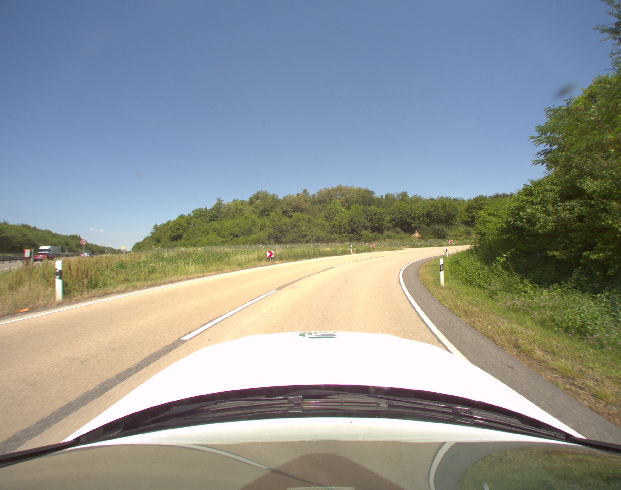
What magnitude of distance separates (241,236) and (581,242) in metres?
69.4

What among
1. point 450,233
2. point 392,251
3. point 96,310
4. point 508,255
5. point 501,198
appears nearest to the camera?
point 96,310

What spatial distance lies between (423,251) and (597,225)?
25.1 metres

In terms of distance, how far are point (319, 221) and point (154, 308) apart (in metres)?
66.5

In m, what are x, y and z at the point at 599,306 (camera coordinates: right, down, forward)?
(5.52, 1.20, 4.51)

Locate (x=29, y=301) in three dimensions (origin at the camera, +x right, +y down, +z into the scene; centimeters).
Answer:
(-647, 129, 527)

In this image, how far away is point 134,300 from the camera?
5.89 meters

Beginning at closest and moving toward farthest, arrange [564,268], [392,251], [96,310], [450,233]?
[96,310], [564,268], [392,251], [450,233]

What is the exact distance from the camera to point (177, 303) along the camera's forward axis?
5649 millimetres

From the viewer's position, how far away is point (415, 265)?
1559 cm

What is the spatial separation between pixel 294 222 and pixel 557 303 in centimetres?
6499

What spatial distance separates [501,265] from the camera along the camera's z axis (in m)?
7.62

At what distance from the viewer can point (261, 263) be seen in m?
16.1

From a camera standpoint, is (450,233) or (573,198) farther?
(450,233)

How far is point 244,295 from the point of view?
21.4ft

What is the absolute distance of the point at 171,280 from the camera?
8.90 meters

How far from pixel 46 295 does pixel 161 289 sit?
2399 mm

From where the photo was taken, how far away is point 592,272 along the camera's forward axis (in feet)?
18.8

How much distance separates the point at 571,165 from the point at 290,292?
8.83 metres

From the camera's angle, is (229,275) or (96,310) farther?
(229,275)

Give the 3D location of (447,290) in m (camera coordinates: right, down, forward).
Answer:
(4.34, 1.52, 7.60)

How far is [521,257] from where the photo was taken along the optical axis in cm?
879

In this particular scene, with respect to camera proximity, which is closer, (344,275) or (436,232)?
(344,275)
